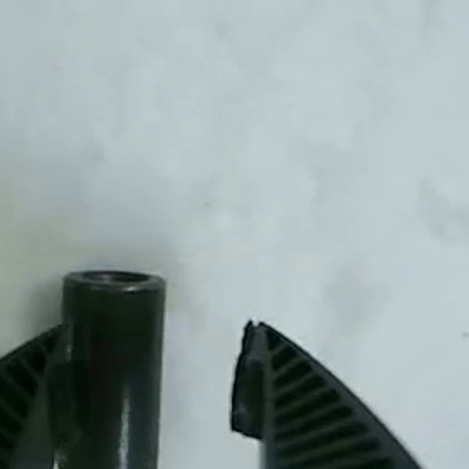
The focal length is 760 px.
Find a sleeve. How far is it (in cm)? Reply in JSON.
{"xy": [113, 390], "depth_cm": 11.8}
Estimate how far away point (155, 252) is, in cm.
13.8
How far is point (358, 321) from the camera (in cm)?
14.4
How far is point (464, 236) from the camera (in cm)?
14.5
